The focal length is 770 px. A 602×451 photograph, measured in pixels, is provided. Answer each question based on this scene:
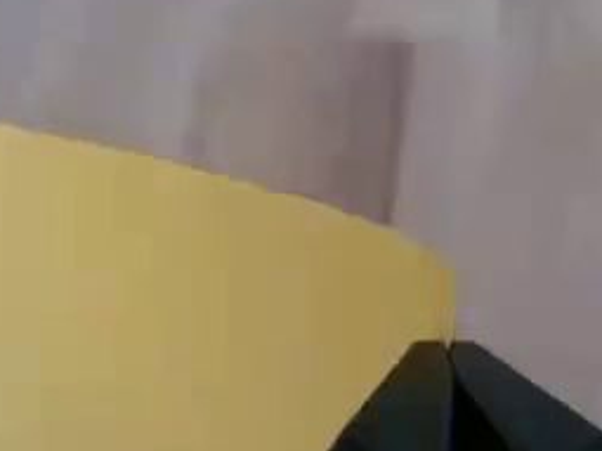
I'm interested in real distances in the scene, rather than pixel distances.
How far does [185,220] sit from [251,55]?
6.1 cm

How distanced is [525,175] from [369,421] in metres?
0.148

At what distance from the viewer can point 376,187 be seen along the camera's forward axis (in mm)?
217

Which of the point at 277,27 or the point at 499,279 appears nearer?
the point at 499,279

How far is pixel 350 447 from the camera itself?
72 millimetres

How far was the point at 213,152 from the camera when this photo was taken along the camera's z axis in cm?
23.2

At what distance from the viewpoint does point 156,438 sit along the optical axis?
193 mm

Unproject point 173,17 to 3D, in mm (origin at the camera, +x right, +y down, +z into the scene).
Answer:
(-41, -68, 259)

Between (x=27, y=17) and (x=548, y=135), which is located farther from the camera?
(x=27, y=17)

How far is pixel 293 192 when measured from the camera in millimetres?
221

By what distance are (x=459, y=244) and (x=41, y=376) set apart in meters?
0.115

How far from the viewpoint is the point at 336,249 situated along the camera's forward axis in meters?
0.209

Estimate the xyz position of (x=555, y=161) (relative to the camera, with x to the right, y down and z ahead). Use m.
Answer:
(0.072, -0.018, 0.210)

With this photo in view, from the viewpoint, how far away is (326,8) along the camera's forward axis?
25.0 centimetres

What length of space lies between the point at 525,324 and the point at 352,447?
0.131m

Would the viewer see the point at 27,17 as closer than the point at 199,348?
No

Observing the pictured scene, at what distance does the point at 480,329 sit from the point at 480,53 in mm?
89

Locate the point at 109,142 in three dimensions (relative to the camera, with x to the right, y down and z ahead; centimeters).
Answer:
(-5.7, -2.5, 24.0)

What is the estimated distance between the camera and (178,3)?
0.261 metres

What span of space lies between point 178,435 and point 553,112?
13.7 centimetres

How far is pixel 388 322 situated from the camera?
197 mm
